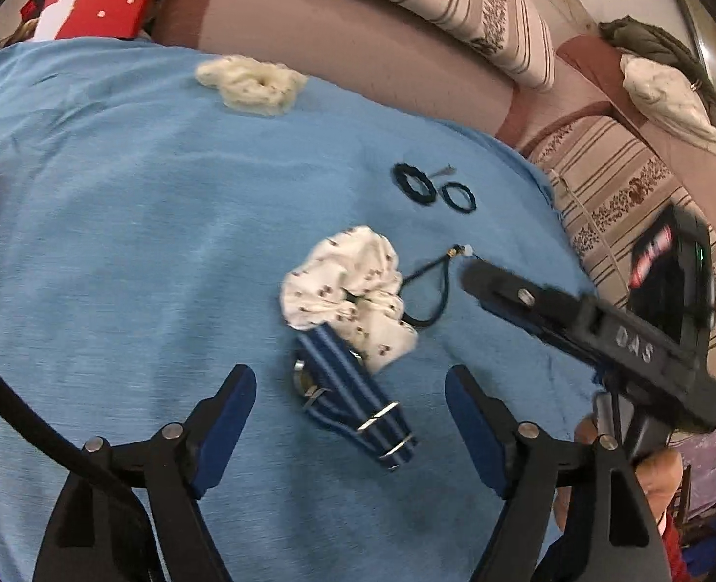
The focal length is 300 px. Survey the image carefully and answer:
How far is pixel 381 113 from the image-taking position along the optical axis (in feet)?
1.31

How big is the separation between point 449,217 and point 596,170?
491 mm

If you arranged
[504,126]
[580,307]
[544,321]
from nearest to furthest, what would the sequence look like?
1. [580,307]
2. [544,321]
3. [504,126]

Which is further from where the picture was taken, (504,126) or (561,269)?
(504,126)

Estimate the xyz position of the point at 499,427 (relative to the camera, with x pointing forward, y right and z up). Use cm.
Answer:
(7.3, 4.1, -3.9)

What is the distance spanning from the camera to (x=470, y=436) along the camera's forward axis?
8.4 centimetres

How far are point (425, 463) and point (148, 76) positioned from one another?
1.506 ft

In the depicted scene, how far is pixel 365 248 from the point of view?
16.7 centimetres

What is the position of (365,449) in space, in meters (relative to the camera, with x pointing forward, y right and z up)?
(0.157, 0.004, -0.092)

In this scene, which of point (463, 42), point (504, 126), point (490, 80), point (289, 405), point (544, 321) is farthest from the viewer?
point (504, 126)

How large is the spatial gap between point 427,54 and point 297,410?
562 mm

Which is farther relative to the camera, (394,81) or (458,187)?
(394,81)

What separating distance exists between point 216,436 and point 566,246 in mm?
640

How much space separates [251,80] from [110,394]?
0.30 metres

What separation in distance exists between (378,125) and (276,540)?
0.44 m

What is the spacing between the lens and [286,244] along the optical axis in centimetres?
20.0

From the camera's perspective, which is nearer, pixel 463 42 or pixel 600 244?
pixel 463 42

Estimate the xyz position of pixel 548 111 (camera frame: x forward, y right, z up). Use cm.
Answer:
(53.9, 47.9, 44.5)

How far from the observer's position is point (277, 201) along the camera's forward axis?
21.4cm

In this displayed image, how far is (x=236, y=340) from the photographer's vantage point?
0.15m

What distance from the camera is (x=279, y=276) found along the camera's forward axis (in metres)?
0.19

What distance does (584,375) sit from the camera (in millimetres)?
308

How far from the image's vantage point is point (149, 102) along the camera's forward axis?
0.657 feet
